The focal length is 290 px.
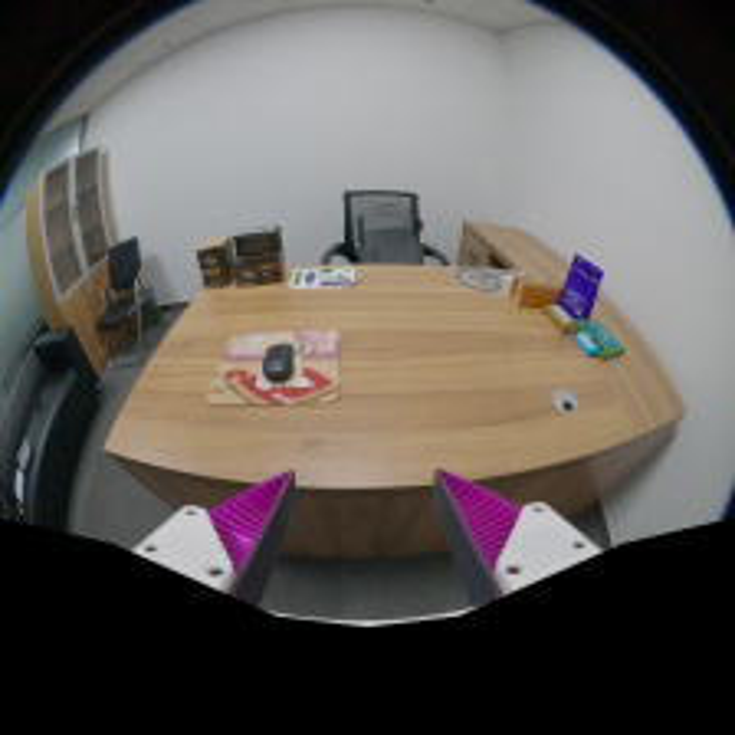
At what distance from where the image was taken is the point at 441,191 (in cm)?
167.4

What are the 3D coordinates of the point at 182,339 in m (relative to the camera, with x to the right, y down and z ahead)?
(-0.476, -0.068, 0.620)

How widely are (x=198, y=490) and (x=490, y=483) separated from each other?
511 millimetres

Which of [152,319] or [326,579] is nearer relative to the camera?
[326,579]

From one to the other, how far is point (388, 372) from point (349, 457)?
0.642 feet

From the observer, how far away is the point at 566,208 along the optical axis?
43.24 inches

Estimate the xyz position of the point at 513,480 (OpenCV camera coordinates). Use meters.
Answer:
(0.244, 0.192, 0.409)

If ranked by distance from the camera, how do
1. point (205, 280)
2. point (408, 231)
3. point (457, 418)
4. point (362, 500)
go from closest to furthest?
point (362, 500)
point (457, 418)
point (205, 280)
point (408, 231)

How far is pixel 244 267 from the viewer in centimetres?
77.1

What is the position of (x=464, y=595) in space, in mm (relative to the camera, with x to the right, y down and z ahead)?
(367, 876, 771)

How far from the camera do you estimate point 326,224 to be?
6.007ft

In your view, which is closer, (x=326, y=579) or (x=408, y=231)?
(x=326, y=579)

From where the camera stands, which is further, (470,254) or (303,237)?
(303,237)

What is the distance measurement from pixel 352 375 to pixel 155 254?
2385 mm

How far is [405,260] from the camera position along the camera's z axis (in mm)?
1388

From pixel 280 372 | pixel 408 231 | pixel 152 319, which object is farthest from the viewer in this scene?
pixel 152 319

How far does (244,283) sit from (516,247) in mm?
1234

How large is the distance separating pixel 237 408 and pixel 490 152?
2140mm

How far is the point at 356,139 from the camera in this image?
4.651 ft

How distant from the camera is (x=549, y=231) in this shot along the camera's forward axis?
1.308 metres

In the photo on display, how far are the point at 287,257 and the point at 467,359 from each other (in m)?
1.800

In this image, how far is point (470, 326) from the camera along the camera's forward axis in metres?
0.672

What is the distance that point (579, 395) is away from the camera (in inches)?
19.80
